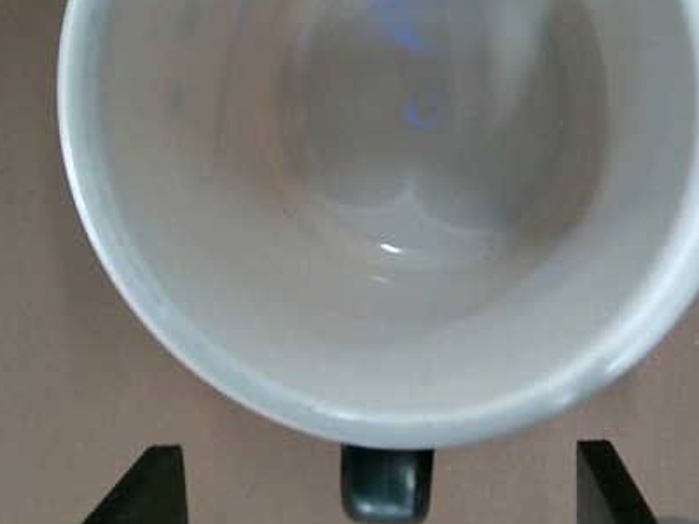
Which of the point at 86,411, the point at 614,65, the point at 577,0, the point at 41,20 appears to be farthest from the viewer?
the point at 86,411

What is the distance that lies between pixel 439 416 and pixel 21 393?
15.4 cm

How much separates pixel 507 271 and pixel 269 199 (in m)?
0.06

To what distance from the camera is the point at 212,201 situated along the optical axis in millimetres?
132

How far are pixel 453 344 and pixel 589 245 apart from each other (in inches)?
1.26

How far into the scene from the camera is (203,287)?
10.8cm

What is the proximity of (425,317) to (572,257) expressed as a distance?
0.03 m

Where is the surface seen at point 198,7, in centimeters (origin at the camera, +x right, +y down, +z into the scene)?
(-2.7, -4.6, 12.3)

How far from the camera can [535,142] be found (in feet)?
0.56

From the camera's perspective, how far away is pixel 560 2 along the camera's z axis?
0.16 meters

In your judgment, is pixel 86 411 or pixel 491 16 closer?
pixel 491 16

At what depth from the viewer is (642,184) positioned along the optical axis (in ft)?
0.35

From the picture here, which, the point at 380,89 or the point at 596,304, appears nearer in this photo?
the point at 596,304

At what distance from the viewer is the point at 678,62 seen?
0.307 feet

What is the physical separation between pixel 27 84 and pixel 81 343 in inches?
2.84

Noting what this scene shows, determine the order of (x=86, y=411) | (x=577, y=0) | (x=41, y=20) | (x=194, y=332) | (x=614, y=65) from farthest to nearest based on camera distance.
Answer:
(x=86, y=411)
(x=41, y=20)
(x=577, y=0)
(x=614, y=65)
(x=194, y=332)

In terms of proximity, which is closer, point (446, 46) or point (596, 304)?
point (596, 304)

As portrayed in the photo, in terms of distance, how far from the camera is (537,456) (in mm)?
190

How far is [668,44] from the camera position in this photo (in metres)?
0.10

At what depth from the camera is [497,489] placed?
194 millimetres

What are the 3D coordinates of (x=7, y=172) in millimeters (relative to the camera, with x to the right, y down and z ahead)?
(-92, -25, 192)

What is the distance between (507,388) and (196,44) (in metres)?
0.09

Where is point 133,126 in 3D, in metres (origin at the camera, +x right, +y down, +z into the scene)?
(-0.033, -0.021, 0.107)
